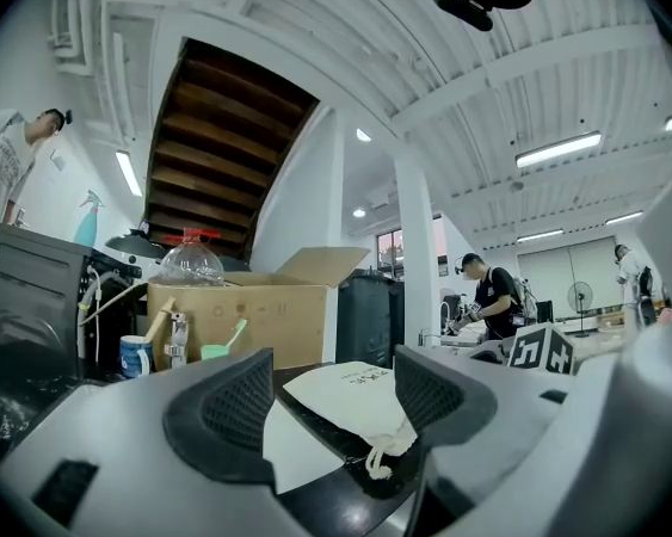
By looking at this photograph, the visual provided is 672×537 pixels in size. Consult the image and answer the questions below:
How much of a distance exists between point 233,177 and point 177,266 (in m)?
1.485

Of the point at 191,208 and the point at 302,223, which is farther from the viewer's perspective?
the point at 191,208

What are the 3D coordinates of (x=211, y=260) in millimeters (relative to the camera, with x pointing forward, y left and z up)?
(589, 456, 26)

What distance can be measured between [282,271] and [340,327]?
524 mm

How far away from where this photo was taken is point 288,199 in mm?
1638

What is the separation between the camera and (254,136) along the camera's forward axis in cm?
138.8

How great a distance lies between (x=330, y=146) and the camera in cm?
121.0

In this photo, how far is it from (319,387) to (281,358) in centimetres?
26.6

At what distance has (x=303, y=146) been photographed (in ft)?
5.476

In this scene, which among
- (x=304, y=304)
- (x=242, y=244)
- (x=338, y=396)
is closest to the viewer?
(x=338, y=396)

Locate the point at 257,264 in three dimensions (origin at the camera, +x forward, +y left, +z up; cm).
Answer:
(205.8, 94.1, 4.6)

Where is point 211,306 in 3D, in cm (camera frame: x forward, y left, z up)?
(41.7, 32.5, -10.1)

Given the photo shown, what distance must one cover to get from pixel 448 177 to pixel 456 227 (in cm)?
137.6

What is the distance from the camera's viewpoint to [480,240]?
3.947 metres

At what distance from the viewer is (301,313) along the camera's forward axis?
0.571 meters

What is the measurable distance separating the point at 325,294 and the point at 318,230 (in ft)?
1.881

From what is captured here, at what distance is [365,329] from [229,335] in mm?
891

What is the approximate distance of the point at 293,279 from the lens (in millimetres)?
864

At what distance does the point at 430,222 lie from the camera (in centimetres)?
152.2

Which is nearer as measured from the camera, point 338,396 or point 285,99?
point 338,396

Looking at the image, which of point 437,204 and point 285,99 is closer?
point 285,99

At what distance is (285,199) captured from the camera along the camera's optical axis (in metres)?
1.703

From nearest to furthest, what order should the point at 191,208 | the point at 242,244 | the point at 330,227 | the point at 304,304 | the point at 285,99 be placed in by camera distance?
1. the point at 304,304
2. the point at 330,227
3. the point at 285,99
4. the point at 191,208
5. the point at 242,244
